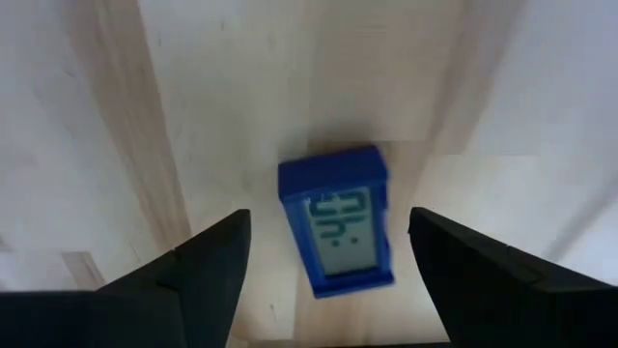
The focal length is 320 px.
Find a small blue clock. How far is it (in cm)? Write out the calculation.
Pixel: (340, 232)
Opposite edges: (293, 232), (386, 212)
Apparent span = √((386 - 293)² + (232 - 212)²) = 95 px
Physical span ≈ 3.3 cm
Depth = focal length × physical span / apparent span = 320 × 3.3 / 95 = 11.1 cm
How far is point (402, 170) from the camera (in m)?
0.116
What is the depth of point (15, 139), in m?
0.098
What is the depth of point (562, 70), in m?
0.096
